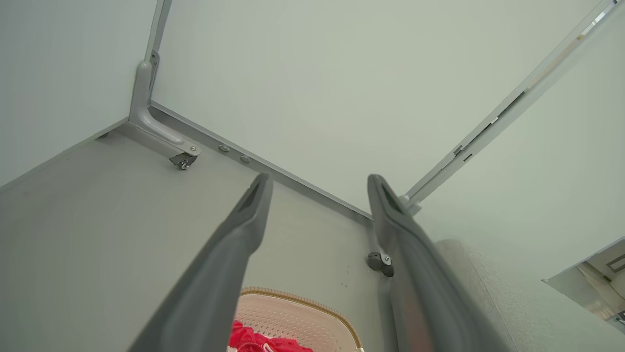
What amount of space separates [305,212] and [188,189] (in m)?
0.405

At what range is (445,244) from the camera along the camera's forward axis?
67.4cm

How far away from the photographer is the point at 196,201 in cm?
67.8

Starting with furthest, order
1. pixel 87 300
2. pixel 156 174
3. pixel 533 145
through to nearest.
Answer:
pixel 533 145 → pixel 156 174 → pixel 87 300

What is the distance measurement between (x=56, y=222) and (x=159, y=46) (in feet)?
1.670

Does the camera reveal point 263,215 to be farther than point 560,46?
No

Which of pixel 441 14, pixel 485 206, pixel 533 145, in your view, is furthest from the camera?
pixel 485 206

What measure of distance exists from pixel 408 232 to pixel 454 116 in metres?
0.801

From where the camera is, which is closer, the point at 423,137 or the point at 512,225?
the point at 423,137

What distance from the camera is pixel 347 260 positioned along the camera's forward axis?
2.714 feet

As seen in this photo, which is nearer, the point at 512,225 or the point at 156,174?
the point at 156,174

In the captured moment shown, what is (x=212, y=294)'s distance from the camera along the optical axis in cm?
6.1

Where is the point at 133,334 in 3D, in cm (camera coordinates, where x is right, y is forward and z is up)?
(-32.0, 40.8, -29.7)

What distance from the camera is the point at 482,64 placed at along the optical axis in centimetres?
65.5

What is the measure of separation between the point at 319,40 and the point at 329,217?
2.035 feet

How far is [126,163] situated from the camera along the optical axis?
642 millimetres

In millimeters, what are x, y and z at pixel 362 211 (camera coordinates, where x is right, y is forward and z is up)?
(201, 963, -175)

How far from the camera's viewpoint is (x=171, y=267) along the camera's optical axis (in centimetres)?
52.3

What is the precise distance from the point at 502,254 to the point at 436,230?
35.8cm

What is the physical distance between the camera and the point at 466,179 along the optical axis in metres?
0.857

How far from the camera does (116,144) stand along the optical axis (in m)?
0.667

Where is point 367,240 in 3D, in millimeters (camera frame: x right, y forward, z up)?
(224, 967, -293)

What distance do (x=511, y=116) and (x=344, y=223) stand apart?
66.8 cm
